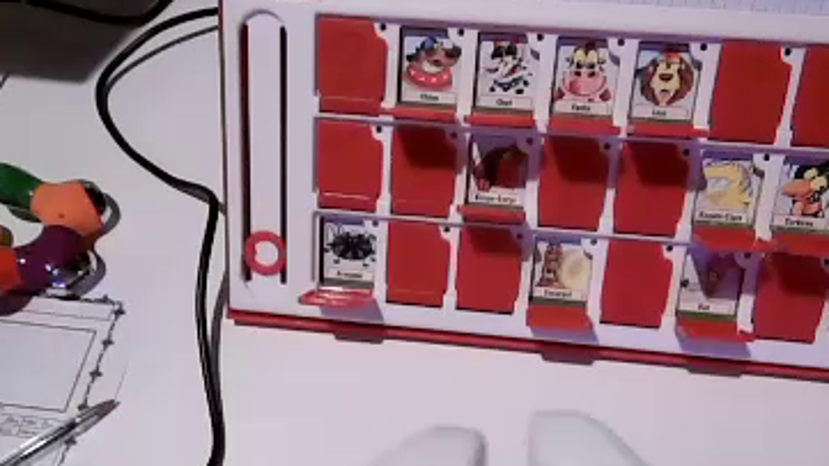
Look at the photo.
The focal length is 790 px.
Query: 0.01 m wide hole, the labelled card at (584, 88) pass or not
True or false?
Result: False.
